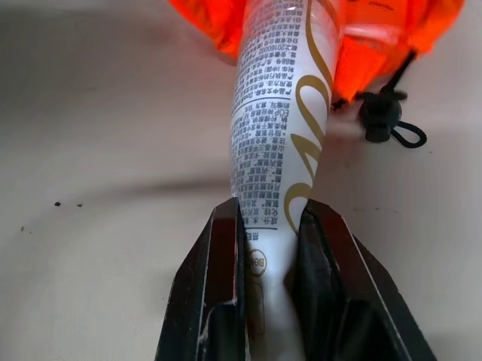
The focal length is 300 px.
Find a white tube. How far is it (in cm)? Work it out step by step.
Position in the image: (287, 62)
Edges: (232, 173), (312, 182)
Apparent size = sqrt((312 - 232)^2 + (182 - 173)^2) = 81 px
Physical size: about 2.2 cm
Distance from the camera = focal length * physical size / apparent size = 300 * 2.2 / 81 = 8.1 cm
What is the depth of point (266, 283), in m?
0.071
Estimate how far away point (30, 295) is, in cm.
10.4
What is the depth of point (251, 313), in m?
0.071
